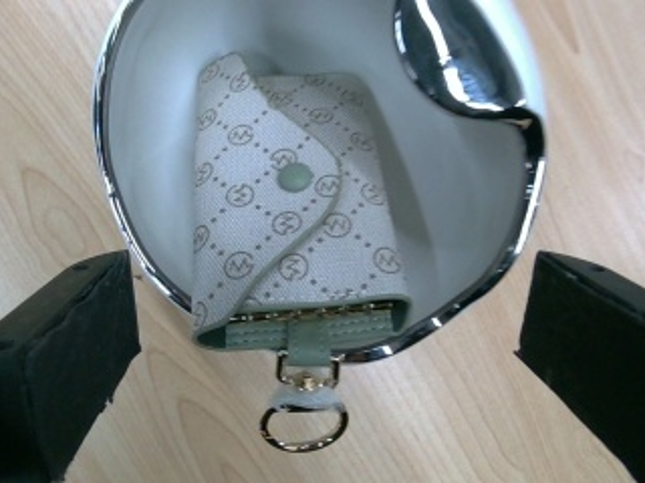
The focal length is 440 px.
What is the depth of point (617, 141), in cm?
24.9
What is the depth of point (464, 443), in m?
0.236
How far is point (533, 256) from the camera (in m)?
0.240
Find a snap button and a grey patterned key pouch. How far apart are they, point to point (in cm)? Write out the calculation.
Snap button: at (293, 176), depth: about 13.4 cm
Grey patterned key pouch: at (299, 294), depth: about 12.1 cm
Gap across the image: about 3.5 cm
Depth gap = 13.4 - 12.1 = 1.3 cm
Total distance = sqrt(gap across the image^2 + depth gap^2) = sqrt(3.5^2 + 1.3^2) = 3.7 cm
